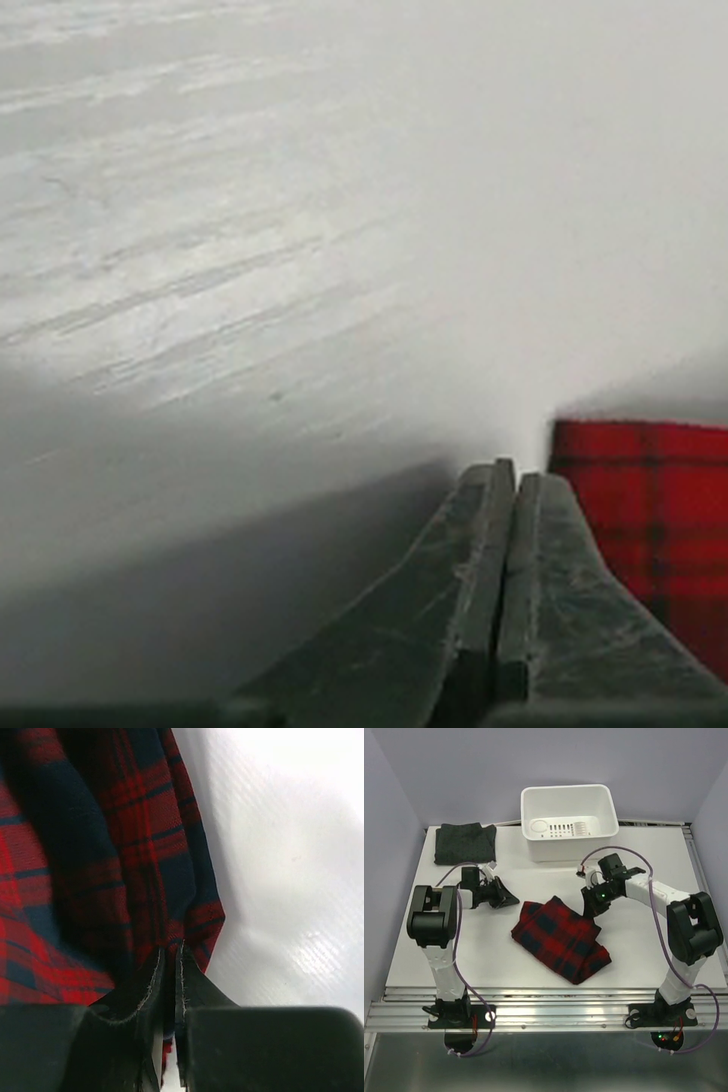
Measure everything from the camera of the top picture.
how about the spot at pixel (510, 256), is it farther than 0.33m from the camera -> No.
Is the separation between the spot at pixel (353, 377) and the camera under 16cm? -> Yes.
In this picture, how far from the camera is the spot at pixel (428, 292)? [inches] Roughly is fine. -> Somewhere near 5in.
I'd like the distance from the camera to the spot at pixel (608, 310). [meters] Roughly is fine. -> The depth is 0.16m.
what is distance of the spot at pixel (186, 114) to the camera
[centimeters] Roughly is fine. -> That's 10cm.
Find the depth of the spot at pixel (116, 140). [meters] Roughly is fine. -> Its depth is about 0.10m.
